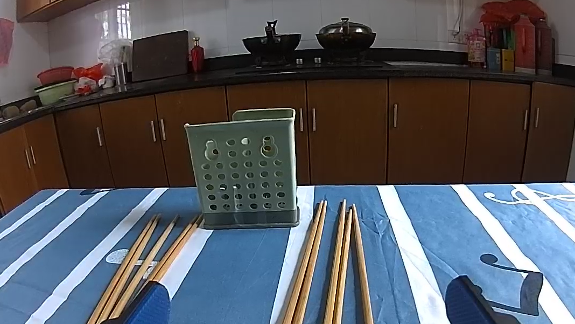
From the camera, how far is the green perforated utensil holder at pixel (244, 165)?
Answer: Approximately 394 millimetres.
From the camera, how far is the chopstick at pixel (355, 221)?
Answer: Approximately 426 millimetres.
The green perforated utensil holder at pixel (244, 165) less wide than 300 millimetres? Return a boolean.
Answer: True
